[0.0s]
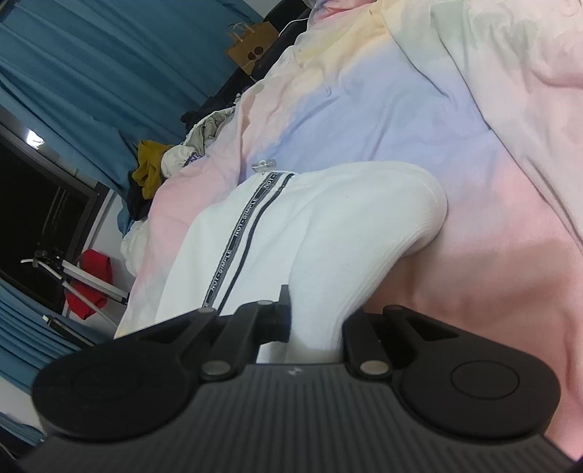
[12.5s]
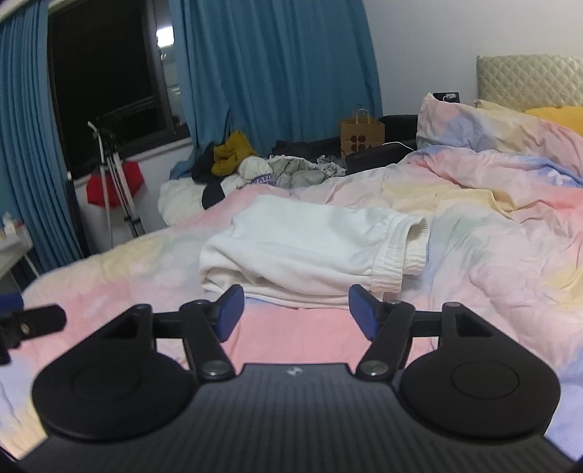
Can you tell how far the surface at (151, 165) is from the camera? It's 1565 millimetres away.
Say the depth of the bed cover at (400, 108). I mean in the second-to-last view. Close to 202 millimetres.
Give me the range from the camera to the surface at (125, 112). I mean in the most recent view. Close to 1531 millimetres.
